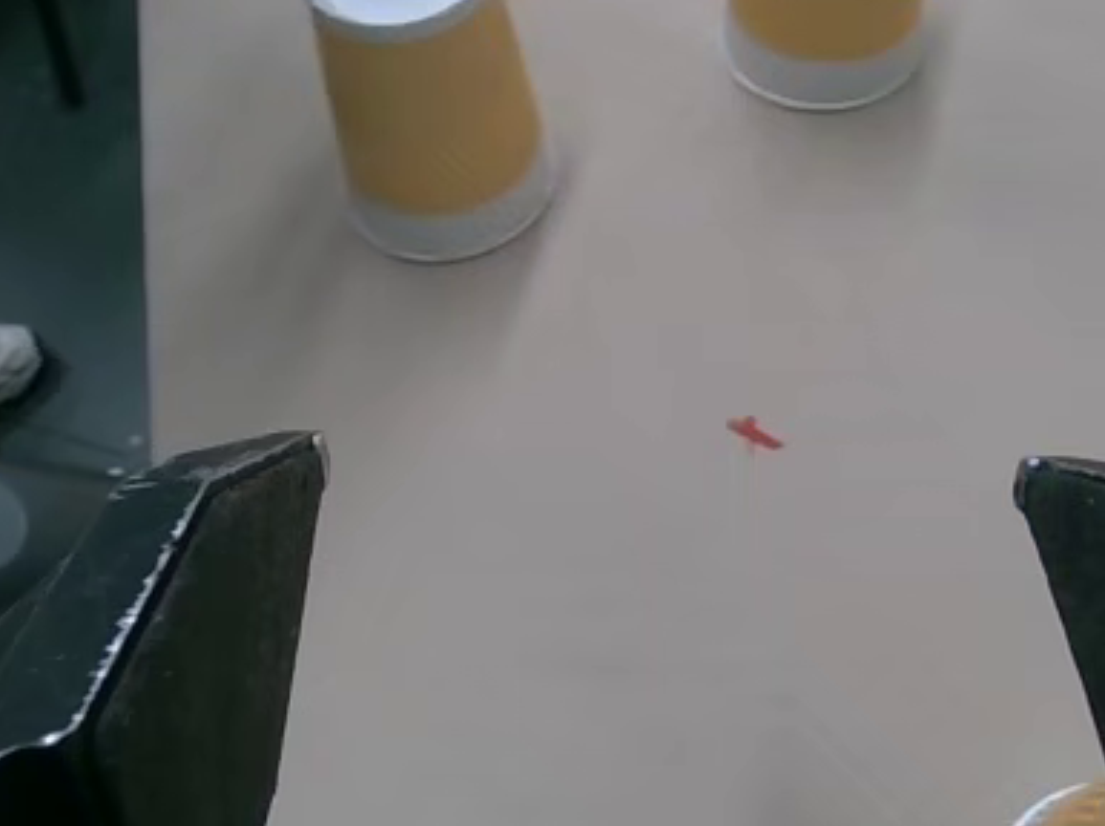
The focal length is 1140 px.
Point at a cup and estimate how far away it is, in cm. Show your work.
Pixel: (434, 116)
Edges: (332, 105), (523, 66)
Size in the image = sqrt((523 - 332)^2 + (105 - 66)^2) = 195 px
True size ≈ 5.8 cm
Distance from the camera = focal length * true size / size in the image = 1140 * 5.8 / 195 = 33.9 cm
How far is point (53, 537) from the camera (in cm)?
46.2
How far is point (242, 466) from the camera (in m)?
0.08
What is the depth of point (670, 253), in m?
0.36
